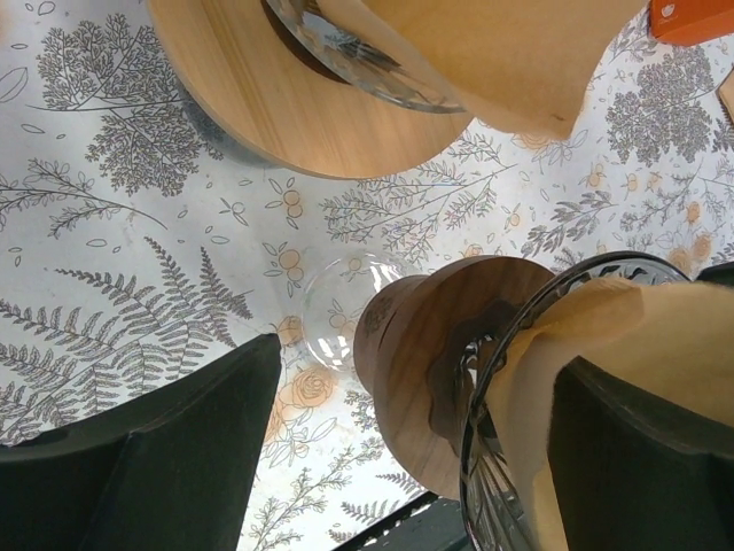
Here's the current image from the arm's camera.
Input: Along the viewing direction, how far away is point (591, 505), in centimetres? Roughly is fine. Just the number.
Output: 10
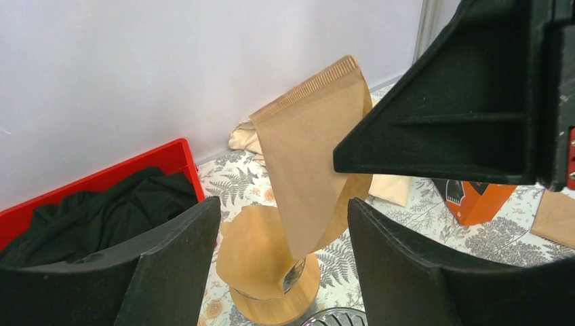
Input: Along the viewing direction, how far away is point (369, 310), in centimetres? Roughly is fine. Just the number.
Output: 11
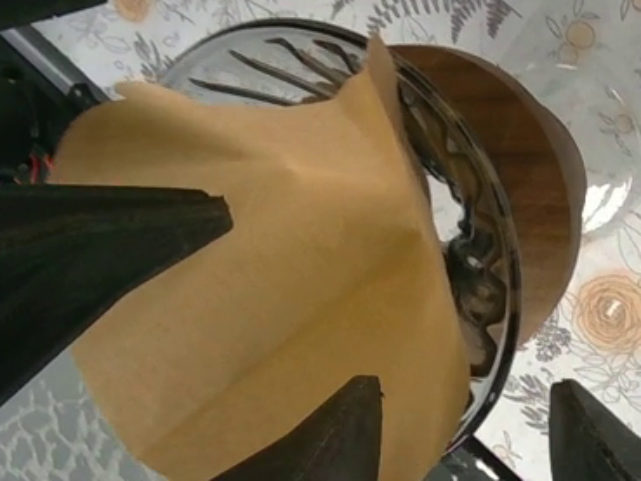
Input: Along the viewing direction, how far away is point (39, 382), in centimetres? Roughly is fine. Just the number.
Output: 59
